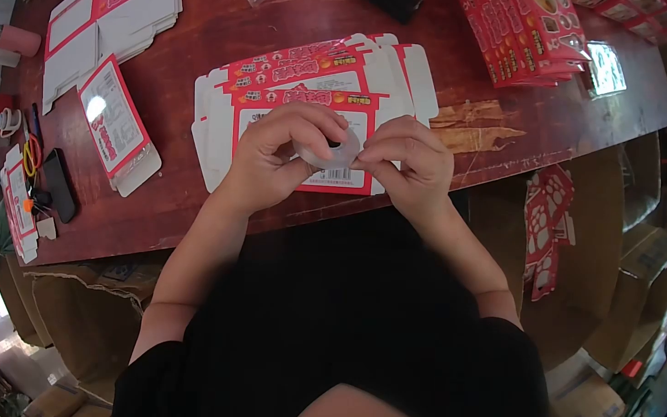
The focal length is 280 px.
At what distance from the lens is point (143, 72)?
1.213ft

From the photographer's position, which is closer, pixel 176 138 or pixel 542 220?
pixel 176 138

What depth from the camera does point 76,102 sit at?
1.210ft

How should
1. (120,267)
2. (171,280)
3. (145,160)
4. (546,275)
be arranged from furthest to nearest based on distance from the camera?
1. (546,275)
2. (120,267)
3. (145,160)
4. (171,280)

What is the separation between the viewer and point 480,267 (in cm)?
29.9

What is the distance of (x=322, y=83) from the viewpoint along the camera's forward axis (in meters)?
0.370

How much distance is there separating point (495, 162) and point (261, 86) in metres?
0.387

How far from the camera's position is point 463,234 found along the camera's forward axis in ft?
0.979

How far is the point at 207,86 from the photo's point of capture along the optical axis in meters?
0.374

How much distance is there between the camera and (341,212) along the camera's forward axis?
16.52 inches

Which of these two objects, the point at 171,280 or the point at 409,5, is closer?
the point at 171,280

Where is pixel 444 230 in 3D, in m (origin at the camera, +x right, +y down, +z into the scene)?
(0.117, 0.024, 0.278)

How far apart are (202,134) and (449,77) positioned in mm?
396

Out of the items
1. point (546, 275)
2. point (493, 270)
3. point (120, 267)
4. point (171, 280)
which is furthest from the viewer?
point (546, 275)

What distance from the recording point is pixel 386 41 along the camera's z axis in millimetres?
367

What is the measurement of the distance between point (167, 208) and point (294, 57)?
319 mm

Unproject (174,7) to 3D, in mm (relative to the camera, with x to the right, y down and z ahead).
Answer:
(-266, -352, 337)

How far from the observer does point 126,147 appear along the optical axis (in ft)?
1.198

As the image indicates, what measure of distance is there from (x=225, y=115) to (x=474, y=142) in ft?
1.265

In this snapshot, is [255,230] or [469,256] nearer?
[469,256]

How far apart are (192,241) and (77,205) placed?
39.9cm

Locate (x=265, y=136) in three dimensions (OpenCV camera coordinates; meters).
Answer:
(-0.053, -0.056, 0.211)

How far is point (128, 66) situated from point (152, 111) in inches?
4.80
